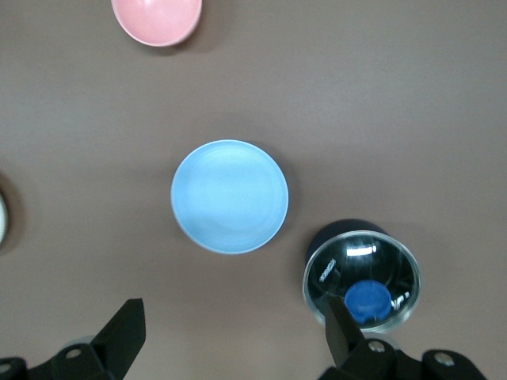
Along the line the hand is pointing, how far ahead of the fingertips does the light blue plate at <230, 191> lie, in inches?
15.1

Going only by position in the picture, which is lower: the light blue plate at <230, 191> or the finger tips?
the finger tips

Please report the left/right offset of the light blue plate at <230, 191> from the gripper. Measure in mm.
left by 30

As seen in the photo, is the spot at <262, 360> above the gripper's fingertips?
no

